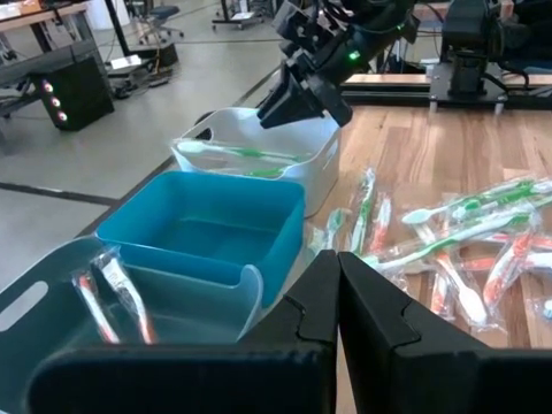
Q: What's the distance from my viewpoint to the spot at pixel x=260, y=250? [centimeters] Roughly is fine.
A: Roughly 43 cm from the viewpoint.
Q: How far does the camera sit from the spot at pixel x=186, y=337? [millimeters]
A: Close to 341 mm.
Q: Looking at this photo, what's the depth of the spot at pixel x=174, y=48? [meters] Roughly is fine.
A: I'd say 5.11 m.
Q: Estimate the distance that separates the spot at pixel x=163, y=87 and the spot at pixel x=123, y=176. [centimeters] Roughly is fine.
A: approx 205 cm
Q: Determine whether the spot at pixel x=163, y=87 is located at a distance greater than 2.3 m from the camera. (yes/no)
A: Yes
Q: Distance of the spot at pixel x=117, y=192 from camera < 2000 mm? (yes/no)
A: No
